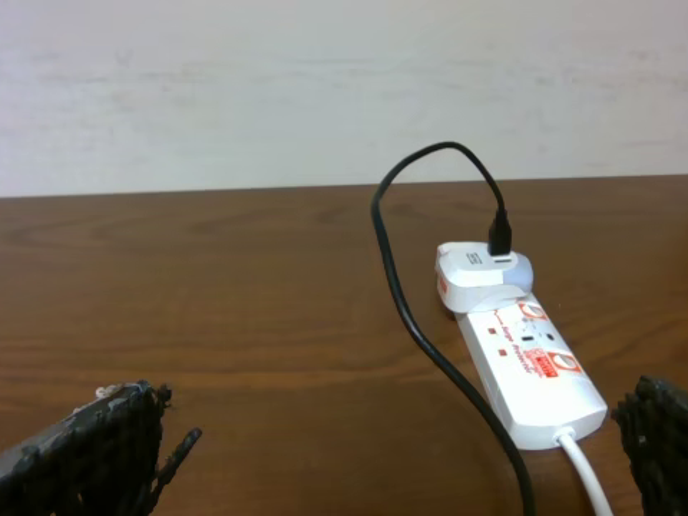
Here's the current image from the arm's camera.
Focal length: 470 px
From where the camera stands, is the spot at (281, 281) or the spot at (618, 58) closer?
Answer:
the spot at (281, 281)
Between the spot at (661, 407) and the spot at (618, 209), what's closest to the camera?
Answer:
the spot at (661, 407)
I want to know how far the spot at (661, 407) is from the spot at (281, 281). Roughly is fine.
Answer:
38 cm
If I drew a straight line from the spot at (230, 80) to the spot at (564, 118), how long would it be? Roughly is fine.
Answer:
43 cm
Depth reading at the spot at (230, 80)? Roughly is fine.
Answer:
56 cm
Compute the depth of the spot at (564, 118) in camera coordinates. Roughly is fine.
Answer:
59 cm
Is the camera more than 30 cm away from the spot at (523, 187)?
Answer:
yes
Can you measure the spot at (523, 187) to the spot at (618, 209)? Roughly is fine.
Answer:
12 cm
